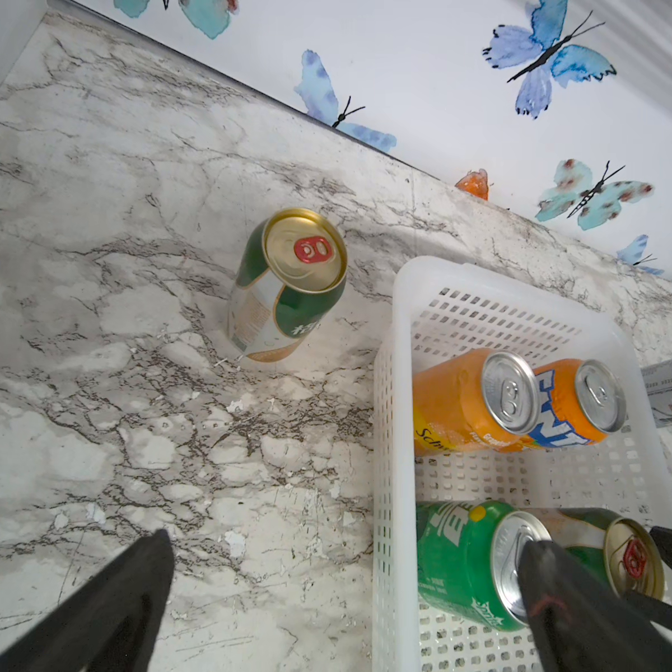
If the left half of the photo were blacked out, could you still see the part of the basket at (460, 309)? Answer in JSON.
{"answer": "yes"}
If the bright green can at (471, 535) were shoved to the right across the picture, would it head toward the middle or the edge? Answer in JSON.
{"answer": "the edge"}
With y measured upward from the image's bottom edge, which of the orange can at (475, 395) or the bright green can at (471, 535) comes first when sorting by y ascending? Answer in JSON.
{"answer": "the bright green can"}
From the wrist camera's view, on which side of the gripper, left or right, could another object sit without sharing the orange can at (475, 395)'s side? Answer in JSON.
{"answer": "left"}
